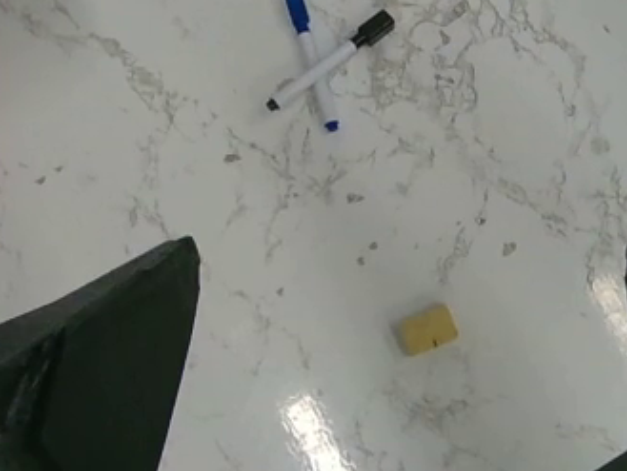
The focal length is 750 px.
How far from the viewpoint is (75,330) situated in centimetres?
10.3

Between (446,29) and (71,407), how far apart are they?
17.57 inches

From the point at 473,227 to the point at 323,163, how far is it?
0.107 metres

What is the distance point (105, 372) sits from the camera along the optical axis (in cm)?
11.3

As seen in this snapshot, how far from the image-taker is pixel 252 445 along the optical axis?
0.470 meters

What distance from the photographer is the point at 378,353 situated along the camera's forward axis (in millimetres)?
469

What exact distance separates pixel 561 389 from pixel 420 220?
136 mm

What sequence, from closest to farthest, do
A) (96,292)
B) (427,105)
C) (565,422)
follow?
(96,292) < (565,422) < (427,105)

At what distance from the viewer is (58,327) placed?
0.336ft

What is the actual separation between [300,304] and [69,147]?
0.187 meters

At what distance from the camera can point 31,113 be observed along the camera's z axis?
1.718 feet

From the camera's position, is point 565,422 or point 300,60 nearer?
point 565,422

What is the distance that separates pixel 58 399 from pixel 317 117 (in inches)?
16.31

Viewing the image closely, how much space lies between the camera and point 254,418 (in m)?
0.472

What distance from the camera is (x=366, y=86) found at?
0.499 m

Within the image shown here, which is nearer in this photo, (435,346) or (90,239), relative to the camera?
(435,346)

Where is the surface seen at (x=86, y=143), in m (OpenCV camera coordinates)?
(-0.149, -0.062, 0.516)

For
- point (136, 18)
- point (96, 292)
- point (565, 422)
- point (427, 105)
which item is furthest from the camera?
point (136, 18)

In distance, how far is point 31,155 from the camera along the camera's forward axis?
51.9 centimetres

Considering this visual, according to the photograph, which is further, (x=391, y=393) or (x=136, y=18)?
(x=136, y=18)

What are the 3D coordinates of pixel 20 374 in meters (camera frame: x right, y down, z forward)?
(-0.032, 0.015, 0.091)

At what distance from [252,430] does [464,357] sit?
0.441 feet

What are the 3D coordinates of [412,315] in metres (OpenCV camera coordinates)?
(0.063, 0.049, 0.471)
